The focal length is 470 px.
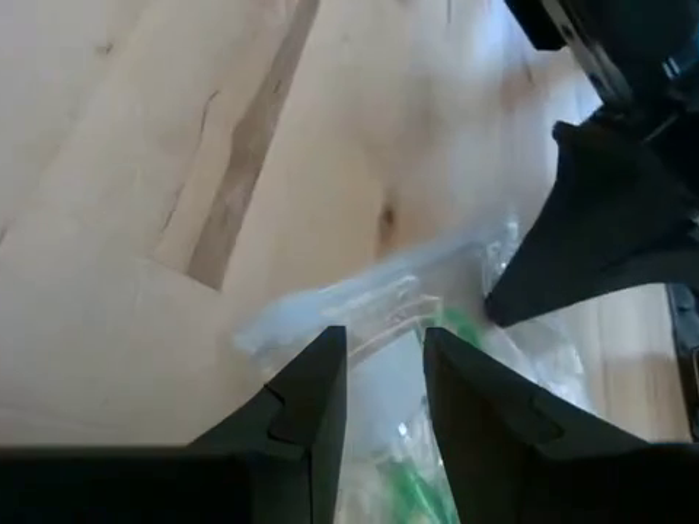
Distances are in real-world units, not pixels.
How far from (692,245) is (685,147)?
38 mm

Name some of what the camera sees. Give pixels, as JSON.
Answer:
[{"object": "clear bag", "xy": [354, 304]}]

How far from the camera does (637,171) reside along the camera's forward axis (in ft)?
0.567

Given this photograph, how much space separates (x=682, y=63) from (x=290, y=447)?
17.5 centimetres

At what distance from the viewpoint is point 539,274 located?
191 mm

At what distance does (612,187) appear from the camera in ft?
0.582

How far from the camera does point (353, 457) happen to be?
0.486 ft

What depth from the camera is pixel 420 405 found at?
177 millimetres

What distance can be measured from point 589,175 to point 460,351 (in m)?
0.125

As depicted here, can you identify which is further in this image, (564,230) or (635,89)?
(564,230)

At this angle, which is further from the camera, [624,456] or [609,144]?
[609,144]

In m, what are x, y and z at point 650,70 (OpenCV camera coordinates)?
(0.100, -0.064, 0.157)

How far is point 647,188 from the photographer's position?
0.574 ft

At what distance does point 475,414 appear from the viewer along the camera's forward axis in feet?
0.235

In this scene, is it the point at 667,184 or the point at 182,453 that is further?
the point at 667,184

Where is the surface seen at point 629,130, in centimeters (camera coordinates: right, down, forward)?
(9.9, -4.6, 16.7)

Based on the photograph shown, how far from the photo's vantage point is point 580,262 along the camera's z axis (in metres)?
0.186
